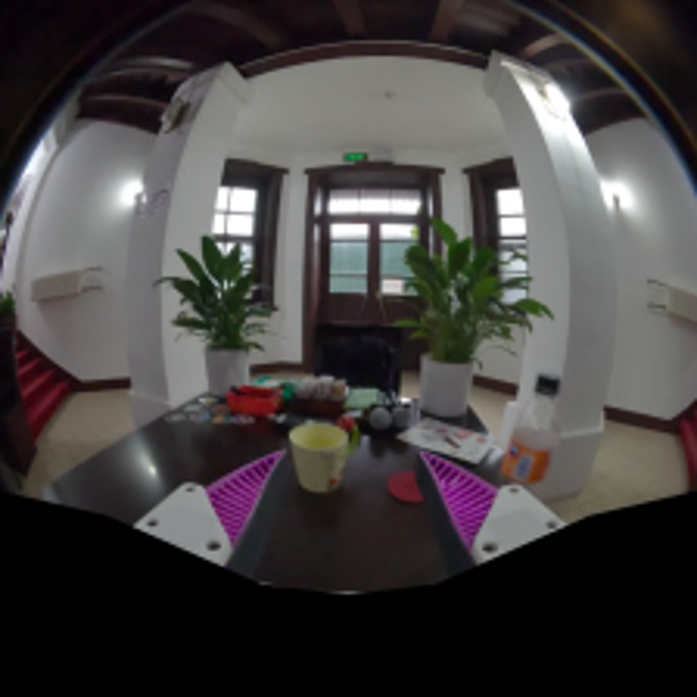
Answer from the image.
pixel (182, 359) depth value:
56.2 in
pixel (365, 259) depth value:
153.3 in
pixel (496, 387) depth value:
130.0 in
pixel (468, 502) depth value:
3.6 in
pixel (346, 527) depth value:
11.8 in
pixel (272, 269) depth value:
146.3 in
